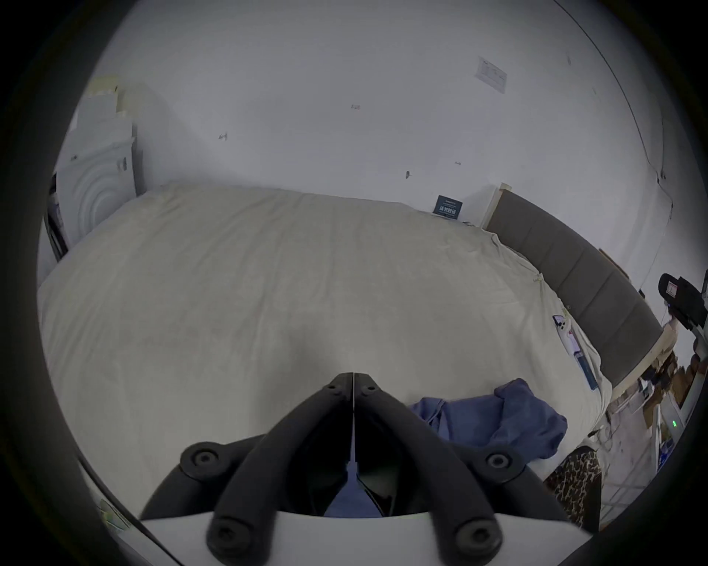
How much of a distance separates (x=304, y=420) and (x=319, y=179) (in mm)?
1079

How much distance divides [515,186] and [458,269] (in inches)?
41.13

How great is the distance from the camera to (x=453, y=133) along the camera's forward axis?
838 mm

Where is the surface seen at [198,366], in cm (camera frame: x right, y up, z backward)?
(-21.9, -11.7, -22.5)

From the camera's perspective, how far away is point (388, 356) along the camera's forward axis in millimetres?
322

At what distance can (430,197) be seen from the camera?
107.3 cm

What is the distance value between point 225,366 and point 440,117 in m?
1.265

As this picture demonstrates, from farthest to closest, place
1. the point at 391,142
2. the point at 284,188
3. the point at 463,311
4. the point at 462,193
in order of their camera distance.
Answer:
the point at 462,193, the point at 284,188, the point at 391,142, the point at 463,311

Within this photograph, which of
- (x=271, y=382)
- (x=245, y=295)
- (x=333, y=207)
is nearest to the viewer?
(x=271, y=382)

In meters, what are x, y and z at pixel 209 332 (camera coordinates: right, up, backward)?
(-0.227, -0.077, -0.271)

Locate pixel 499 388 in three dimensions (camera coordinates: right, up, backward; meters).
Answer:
(0.266, -0.193, -0.293)

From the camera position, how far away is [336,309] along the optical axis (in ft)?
1.227

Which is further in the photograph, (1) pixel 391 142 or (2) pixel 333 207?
(1) pixel 391 142

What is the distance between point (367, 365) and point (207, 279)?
1.126ft

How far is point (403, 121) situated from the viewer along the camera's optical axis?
0.803 meters

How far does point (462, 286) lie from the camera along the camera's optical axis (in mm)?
535

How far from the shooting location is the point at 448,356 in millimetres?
345

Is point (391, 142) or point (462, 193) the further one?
point (462, 193)

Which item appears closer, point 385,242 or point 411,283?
point 411,283

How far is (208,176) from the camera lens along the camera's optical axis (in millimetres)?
850

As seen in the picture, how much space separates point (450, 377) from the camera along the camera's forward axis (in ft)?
1.019

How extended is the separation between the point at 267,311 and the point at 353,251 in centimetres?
28.7

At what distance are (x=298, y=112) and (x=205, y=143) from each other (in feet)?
1.697
